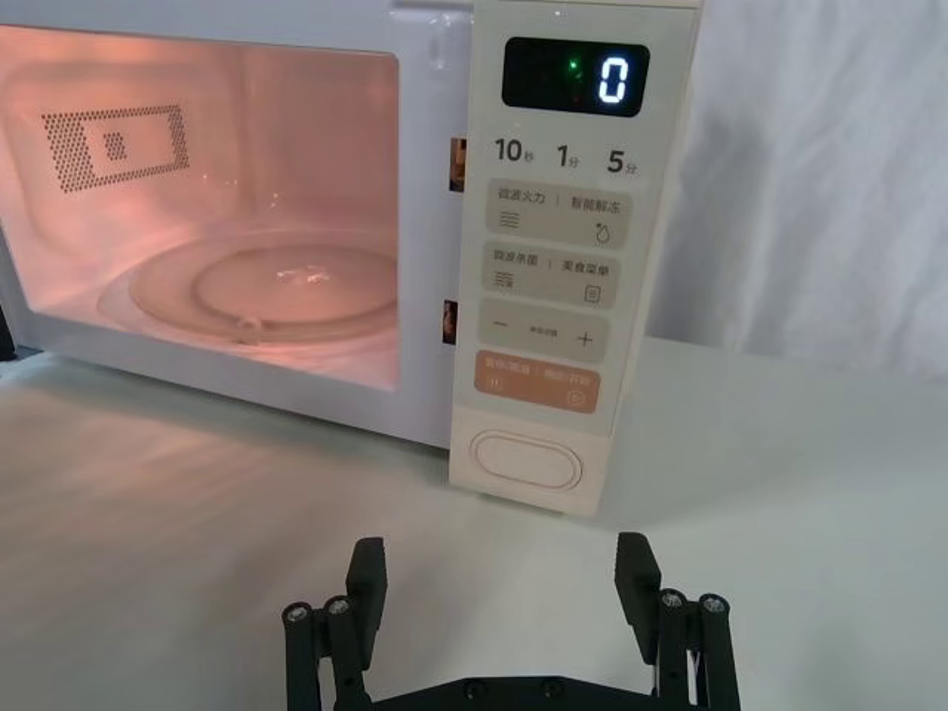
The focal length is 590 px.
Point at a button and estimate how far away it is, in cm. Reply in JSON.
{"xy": [519, 458], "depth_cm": 29.8}
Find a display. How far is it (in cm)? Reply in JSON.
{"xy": [554, 74], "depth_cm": 21.5}
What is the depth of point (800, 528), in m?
0.330
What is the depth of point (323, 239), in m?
0.560
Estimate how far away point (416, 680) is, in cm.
23.6
